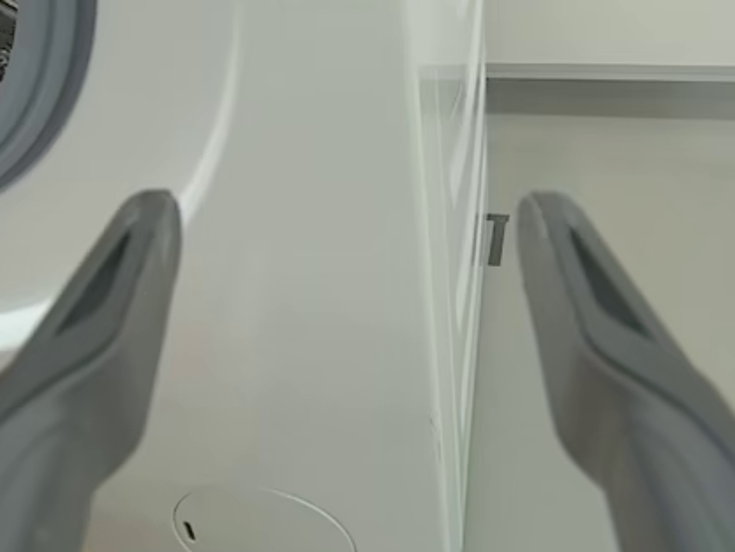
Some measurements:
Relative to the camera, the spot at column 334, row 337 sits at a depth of 389 millimeters.
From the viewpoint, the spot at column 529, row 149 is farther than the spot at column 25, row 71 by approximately 607 millimeters.
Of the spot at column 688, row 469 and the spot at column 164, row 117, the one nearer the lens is the spot at column 688, row 469.
